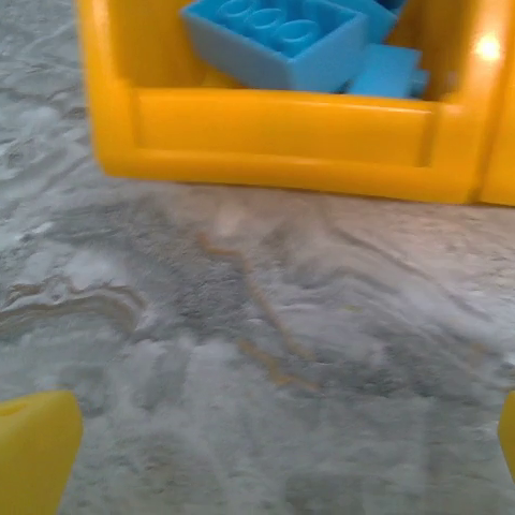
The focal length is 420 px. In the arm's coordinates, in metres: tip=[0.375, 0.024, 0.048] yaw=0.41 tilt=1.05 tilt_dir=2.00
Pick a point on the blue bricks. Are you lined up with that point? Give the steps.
Blue bricks: pixel (277, 38)
Spot straight below the gripper: (292, 442)
Gap right in the picture ≈ -0.001 m
Gap up in the picture ≈ 0.110 m
Picture right, in the arm's axes = (cos(yaw), sin(yaw)) = (cos(0.41), sin(0.41)) = (0.917, 0.399)
Picture up, in the arm's axes = (-sin(yaw), cos(yaw)) = (-0.399, 0.917)
Move = gap right · picture right + gap up · picture up = -0.001 · (0.917, 0.399) + 0.110 · (-0.399, 0.917) = (-0.045, 0.100) m
Target = tip + move = (0.375, 0.024) + (-0.045, 0.100) = (0.330, 0.124) m
Distance to move = √((-0.045)² + 0.100²) = 0.110 m
Lined up (within 0.02 m)? 0.110 ≥ 0.02, so no
